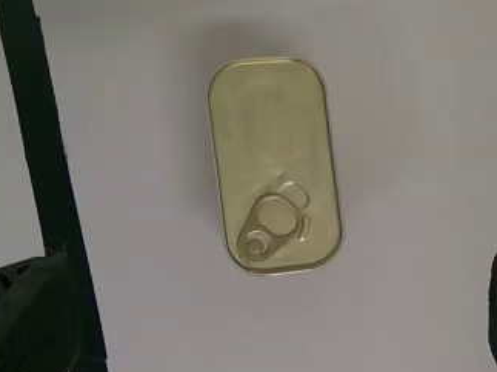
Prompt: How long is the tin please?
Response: approx. 0.100 meters

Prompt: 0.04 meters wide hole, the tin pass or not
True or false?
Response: false

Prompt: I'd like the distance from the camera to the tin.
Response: approx. 0.279 meters

